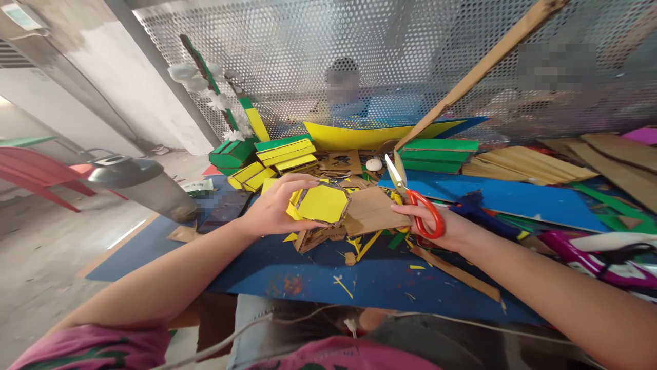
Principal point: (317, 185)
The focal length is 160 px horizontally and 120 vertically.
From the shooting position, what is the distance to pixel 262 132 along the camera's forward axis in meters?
0.53

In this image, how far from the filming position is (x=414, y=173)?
485mm

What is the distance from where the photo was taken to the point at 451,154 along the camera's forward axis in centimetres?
40.6

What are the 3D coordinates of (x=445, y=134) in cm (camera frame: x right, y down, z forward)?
(37.1, -19.5, 46.6)

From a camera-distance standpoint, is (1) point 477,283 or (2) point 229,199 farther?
(2) point 229,199

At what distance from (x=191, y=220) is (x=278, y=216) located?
0.965 ft

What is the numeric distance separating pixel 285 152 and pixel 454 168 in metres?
0.48

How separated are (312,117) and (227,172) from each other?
22.67 inches

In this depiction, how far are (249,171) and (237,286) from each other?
1.135 ft

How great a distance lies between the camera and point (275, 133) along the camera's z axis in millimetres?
762

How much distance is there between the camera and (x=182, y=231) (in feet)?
1.19

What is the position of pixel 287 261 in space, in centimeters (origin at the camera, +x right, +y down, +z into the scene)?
(-5.5, 18.4, 29.5)

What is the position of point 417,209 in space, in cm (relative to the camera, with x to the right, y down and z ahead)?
(16.1, 5.0, 25.9)

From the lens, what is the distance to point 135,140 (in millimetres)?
2763

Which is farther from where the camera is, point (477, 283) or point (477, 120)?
point (477, 120)

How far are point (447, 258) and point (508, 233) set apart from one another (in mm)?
137

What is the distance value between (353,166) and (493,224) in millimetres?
358

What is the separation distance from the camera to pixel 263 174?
1.592 feet

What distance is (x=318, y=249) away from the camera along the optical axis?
0.31 m

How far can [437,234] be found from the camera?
0.794 feet
